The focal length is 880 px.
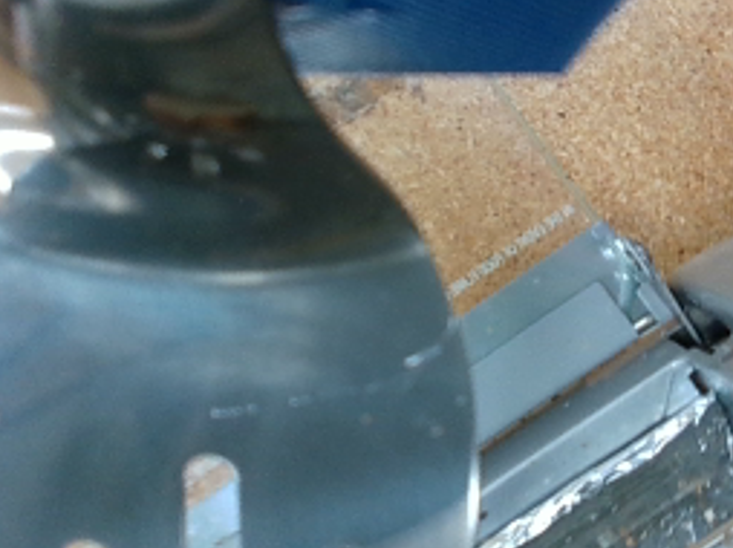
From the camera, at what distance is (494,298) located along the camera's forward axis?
0.587 ft

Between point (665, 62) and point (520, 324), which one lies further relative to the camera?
point (665, 62)

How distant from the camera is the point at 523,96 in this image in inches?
9.37

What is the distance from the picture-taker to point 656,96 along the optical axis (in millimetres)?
238

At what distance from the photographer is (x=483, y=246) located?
0.243m

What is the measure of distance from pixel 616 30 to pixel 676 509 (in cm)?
12.6

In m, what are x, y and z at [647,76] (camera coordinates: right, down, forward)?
(0.076, -0.053, 0.238)

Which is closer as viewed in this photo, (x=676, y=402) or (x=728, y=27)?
(x=676, y=402)

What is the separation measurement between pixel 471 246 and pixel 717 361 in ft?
0.325

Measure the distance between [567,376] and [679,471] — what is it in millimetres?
26

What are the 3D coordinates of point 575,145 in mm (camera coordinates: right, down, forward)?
(57, -35, 240)

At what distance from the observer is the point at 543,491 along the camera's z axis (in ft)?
0.537

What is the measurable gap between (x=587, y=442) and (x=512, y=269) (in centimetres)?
3.7

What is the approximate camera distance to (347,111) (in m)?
0.239

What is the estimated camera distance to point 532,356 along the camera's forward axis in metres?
0.175

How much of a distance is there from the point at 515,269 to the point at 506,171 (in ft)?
0.222

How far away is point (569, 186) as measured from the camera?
9.49 inches

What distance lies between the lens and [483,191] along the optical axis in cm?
24.1

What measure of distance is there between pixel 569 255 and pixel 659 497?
1.95 inches

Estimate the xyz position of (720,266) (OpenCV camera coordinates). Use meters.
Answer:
(0.064, -0.001, 0.163)

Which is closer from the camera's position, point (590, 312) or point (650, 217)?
point (590, 312)
